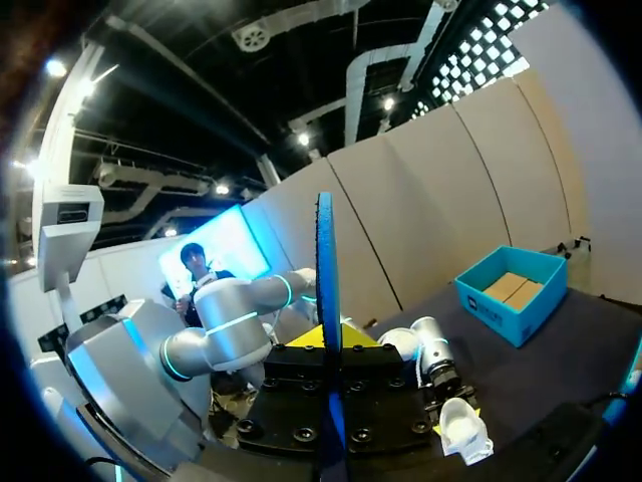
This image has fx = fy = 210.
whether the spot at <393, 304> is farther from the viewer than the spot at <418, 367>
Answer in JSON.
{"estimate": true}
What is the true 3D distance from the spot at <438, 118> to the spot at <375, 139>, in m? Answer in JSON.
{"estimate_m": 0.70}
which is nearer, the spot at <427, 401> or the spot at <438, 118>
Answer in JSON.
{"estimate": "spot at <427, 401>"}
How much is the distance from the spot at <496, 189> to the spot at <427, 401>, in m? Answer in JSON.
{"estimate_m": 2.09}
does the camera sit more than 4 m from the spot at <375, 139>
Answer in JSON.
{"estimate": false}
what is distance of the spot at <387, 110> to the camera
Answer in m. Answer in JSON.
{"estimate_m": 4.53}
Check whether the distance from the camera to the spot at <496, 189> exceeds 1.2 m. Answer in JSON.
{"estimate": true}
